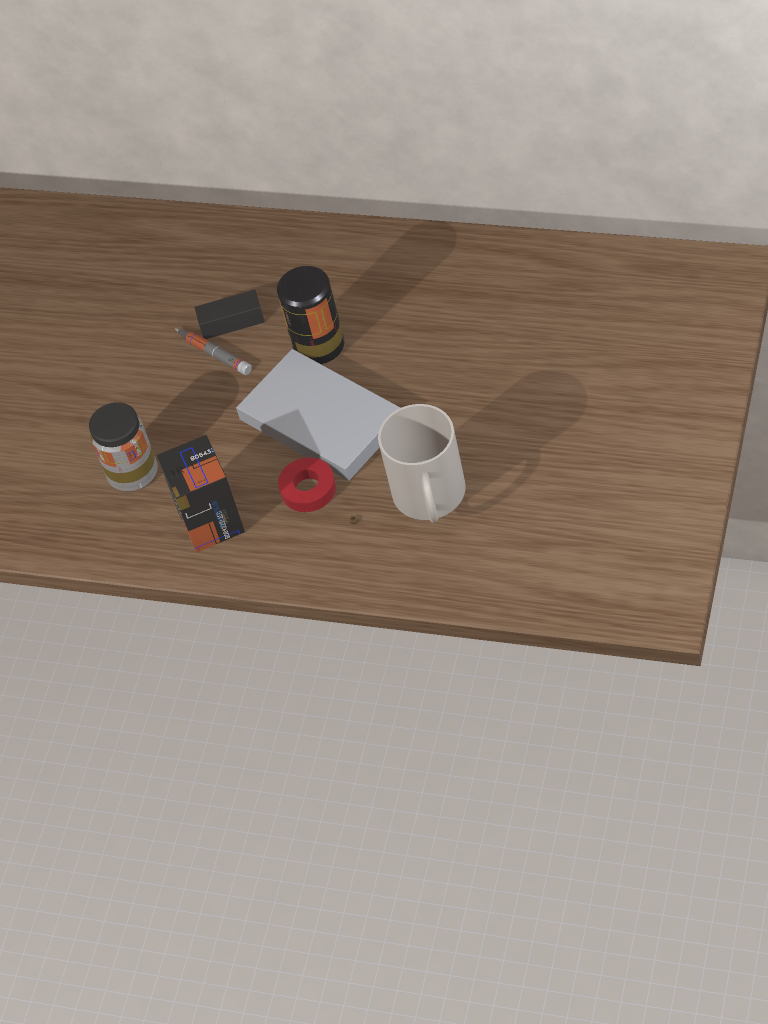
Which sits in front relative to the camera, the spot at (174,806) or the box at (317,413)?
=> The box at (317,413)
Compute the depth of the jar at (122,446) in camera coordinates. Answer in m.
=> 2.96 m
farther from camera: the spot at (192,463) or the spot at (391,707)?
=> The spot at (391,707)
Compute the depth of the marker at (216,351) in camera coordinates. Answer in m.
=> 3.13 m
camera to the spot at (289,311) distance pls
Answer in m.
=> 3.03 m
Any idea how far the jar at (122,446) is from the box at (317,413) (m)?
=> 0.25 m
